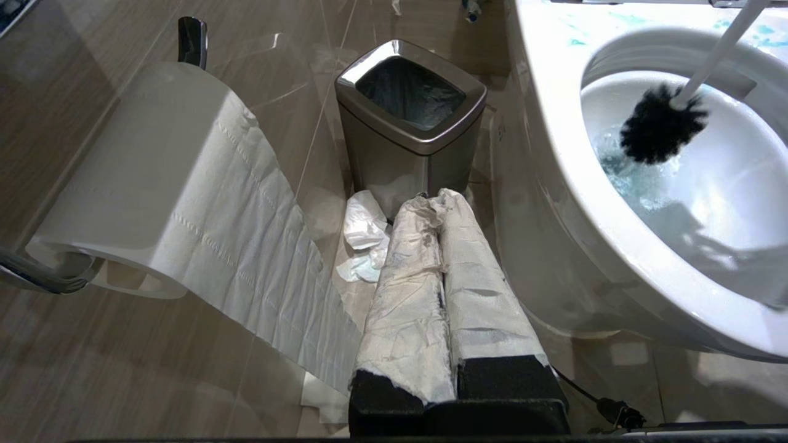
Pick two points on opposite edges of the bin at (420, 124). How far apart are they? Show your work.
True size ≈ 24.2 cm
Edge pixels: (344, 138), (482, 113)
Size in the image = √((482 - 344)² + (138 - 113)²) = 140 px
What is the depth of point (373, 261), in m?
0.797
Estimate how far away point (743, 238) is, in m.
0.496
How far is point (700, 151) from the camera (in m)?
0.575
